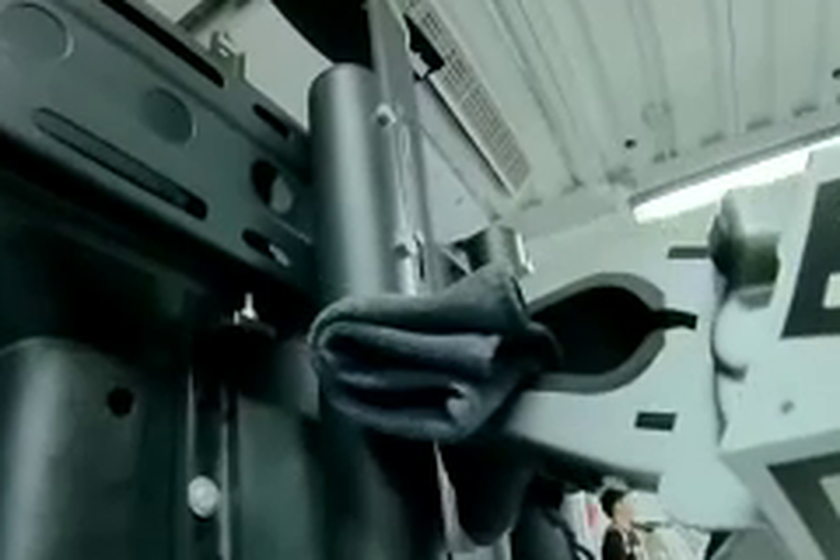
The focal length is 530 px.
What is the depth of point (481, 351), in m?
0.151
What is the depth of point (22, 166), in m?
0.166
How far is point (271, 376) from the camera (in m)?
0.299
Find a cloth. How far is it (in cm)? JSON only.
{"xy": [418, 369], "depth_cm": 16.7}
